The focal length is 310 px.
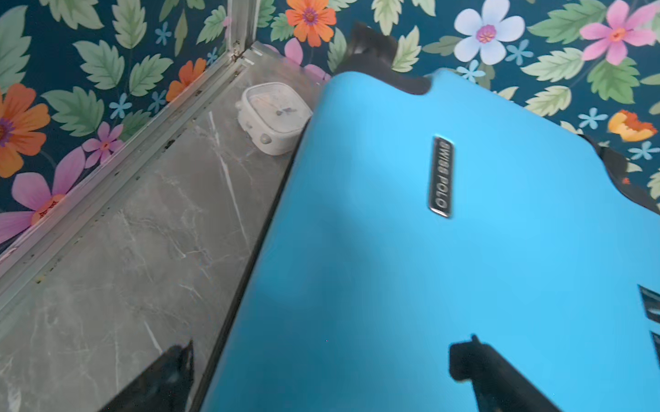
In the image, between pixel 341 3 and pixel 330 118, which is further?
pixel 341 3

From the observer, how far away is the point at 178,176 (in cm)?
37.2

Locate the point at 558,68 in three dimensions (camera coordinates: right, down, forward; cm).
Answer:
(32.0, -18.1, 41.5)

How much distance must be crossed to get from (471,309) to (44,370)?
33.4 centimetres

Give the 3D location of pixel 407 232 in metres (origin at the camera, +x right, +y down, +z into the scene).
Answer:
(0.042, 0.013, 0.166)

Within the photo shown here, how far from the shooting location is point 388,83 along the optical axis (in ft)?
0.698

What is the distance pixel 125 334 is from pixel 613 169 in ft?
1.486

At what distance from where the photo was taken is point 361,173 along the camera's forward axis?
174 mm

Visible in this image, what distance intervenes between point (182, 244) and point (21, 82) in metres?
0.191

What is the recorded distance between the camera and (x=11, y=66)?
0.248 meters

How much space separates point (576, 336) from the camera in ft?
0.564

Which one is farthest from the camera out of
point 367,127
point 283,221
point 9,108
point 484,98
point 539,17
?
point 539,17

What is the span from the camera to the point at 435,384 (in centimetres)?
13.8

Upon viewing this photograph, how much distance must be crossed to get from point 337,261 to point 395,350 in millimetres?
44

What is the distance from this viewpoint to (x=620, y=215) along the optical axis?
0.230 m

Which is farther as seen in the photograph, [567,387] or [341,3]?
[341,3]

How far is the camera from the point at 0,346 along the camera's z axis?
0.261m

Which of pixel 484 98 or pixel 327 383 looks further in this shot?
pixel 484 98

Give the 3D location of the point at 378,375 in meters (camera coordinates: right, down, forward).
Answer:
(0.020, 0.066, 0.133)

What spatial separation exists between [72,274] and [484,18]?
0.554 m

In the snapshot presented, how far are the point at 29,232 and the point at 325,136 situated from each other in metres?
0.366

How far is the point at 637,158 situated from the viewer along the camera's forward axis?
0.466 metres

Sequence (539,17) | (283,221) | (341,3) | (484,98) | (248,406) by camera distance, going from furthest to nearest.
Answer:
(341,3) → (539,17) → (484,98) → (283,221) → (248,406)
